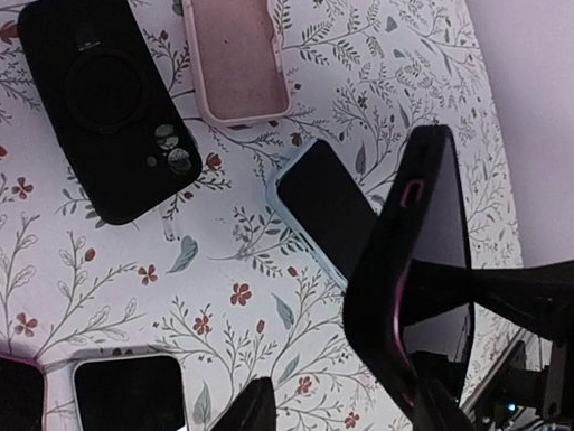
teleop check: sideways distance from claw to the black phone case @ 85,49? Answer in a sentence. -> It's 15cm left.
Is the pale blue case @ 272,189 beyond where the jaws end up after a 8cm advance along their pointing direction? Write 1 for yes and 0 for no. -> 1
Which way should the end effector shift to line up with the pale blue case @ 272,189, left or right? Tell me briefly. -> Left, as far as I can tell.
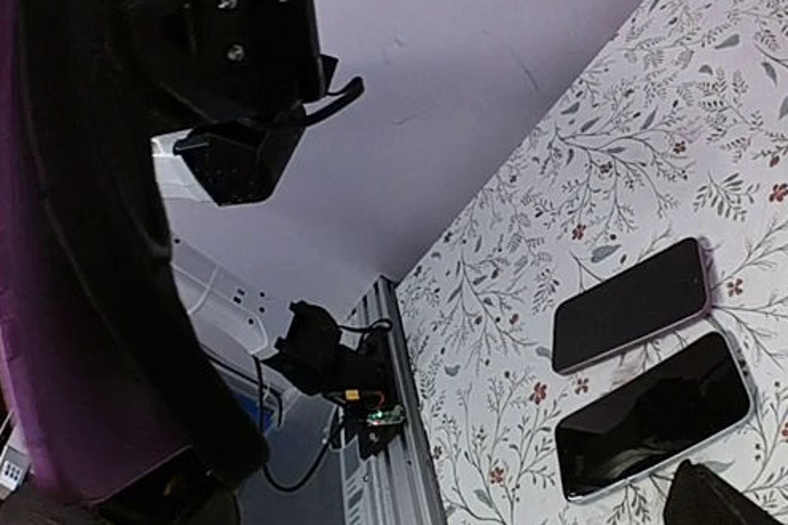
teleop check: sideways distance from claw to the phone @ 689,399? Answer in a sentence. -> It's 15cm right.
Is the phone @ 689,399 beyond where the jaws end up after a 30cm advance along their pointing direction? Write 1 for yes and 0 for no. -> 0
